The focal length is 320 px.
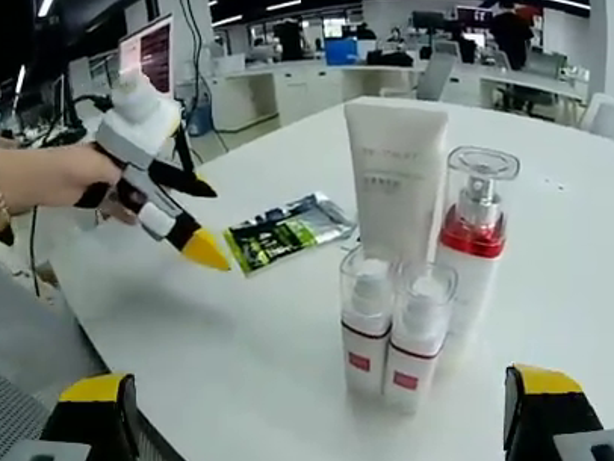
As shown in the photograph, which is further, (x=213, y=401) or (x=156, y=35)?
(x=156, y=35)

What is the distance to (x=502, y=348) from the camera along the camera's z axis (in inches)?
8.84

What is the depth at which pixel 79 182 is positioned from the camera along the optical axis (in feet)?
0.777

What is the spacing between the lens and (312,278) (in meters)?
0.338

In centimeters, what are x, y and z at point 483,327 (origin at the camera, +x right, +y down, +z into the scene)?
(15.8, 8.7, 24.8)

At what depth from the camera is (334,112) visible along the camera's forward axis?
3.193ft

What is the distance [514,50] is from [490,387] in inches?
160.42

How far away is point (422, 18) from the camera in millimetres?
4167

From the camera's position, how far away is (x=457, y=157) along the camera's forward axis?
0.154m

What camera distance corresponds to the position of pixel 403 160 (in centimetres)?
17.2

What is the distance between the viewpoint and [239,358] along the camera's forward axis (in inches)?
10.24

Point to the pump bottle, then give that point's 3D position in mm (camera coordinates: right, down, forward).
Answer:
[472, 241], at (88, 5, 154)

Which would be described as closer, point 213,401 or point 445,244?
point 445,244

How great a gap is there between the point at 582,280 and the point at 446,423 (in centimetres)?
24.4

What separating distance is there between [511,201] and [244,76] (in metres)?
3.379

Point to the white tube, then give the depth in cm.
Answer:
(395, 179), 17.9 cm

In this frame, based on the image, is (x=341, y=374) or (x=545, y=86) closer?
(x=341, y=374)

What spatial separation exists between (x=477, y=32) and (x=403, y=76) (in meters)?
2.624

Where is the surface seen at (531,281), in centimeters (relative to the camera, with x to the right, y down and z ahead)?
(24.0, 5.5, 27.9)
